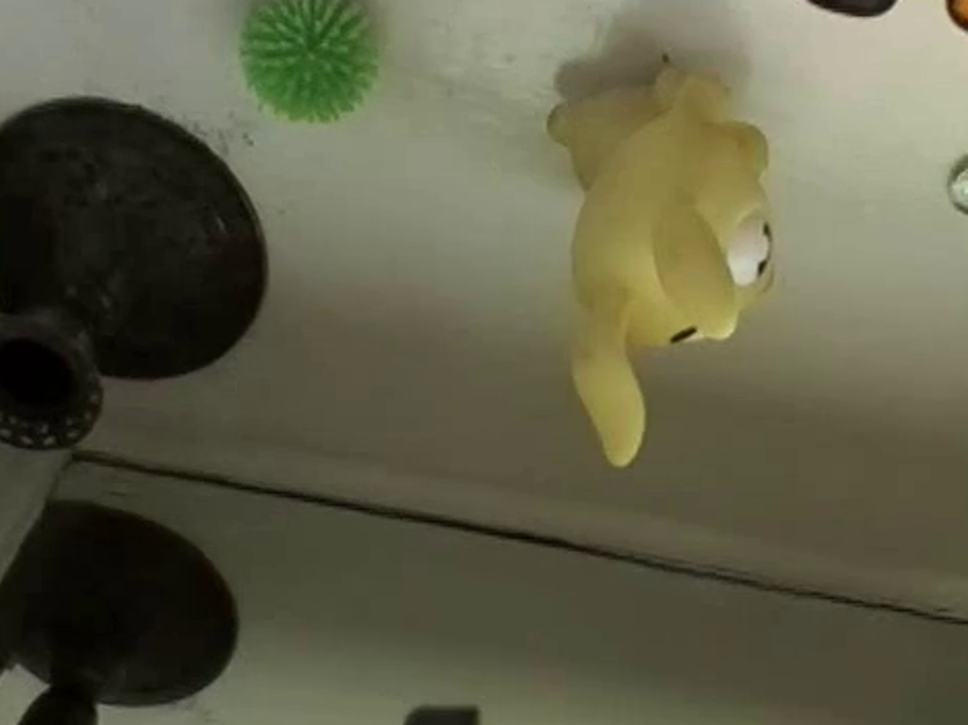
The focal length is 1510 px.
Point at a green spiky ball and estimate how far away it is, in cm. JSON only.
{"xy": [312, 44], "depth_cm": 41.9}
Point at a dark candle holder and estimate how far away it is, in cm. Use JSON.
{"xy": [118, 261], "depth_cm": 47.6}
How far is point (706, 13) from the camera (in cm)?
43.6
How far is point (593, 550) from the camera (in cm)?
55.5
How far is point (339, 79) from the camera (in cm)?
42.6
